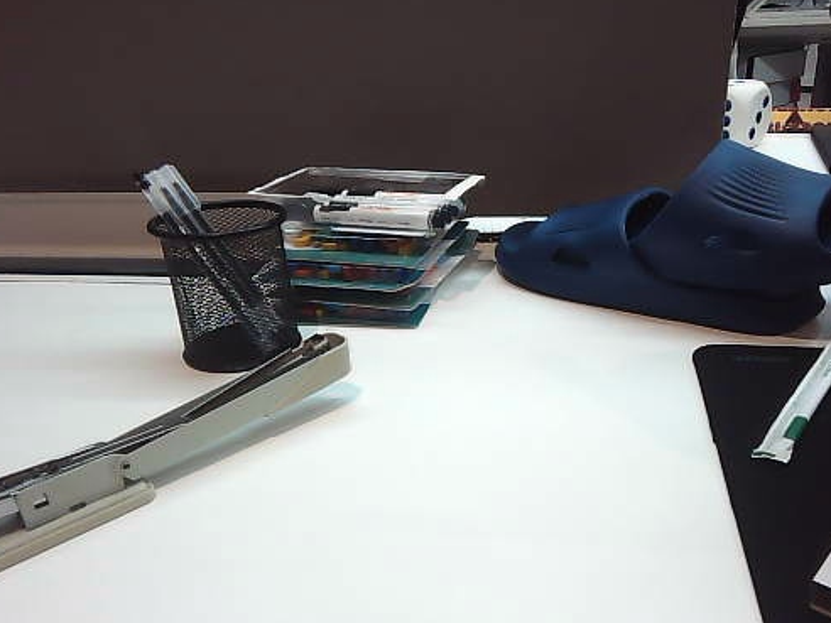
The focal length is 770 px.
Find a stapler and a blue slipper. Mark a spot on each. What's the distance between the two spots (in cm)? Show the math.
Stapler: at (129, 460), depth ≈ 39.5 cm
Blue slipper: at (718, 238), depth ≈ 53.7 cm
Offset in the image plane ≈ 37.4 cm
Depth offset = 53.7 - 39.5 = 14.2 cm
Straight-line distance = sqrt(offset in the image plane^2 + depth offset^2) = sqrt(37.4^2 + 14.2^2) = 40.0 cm
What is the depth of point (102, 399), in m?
0.505
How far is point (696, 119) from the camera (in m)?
0.704
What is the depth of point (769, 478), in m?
0.392
